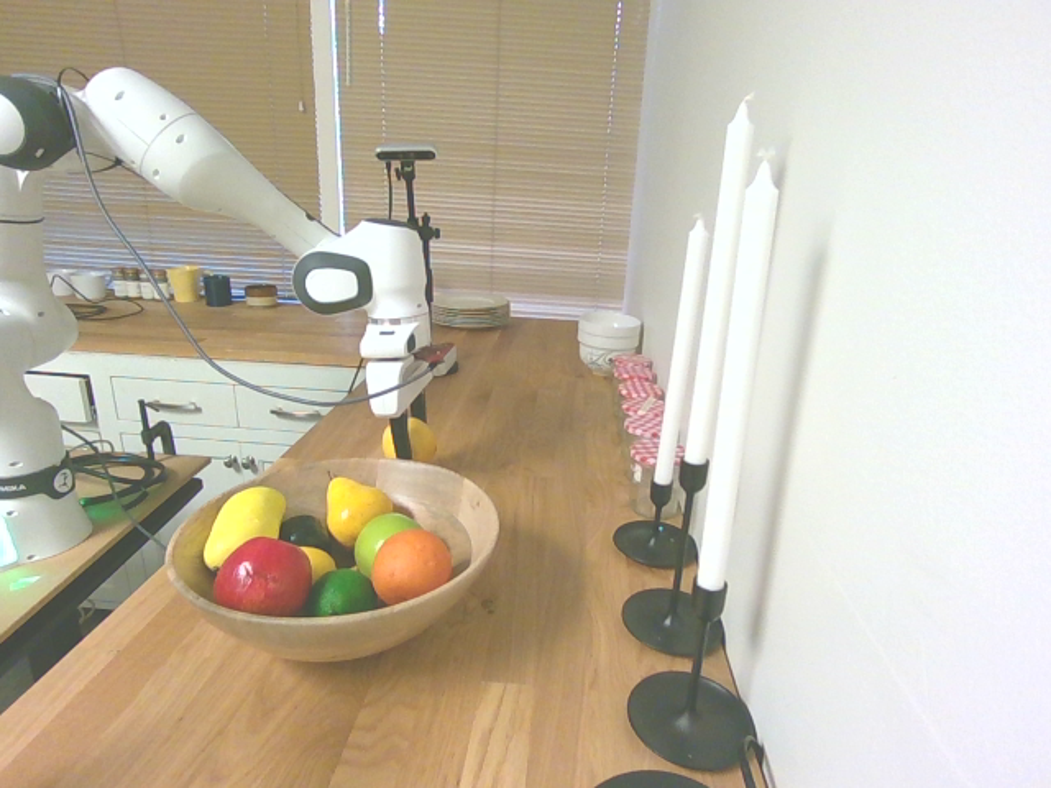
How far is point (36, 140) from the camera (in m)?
0.742
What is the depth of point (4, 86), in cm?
71.9
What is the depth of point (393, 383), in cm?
83.4
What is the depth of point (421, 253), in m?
0.871
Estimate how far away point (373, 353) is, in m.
0.835
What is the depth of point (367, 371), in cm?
83.8
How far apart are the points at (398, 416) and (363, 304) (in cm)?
16.1
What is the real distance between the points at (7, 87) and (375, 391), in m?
0.531
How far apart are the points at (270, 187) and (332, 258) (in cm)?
17.4
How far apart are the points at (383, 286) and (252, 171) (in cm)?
24.4
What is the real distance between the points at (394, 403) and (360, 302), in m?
0.143
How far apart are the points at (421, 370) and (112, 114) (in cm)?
49.3
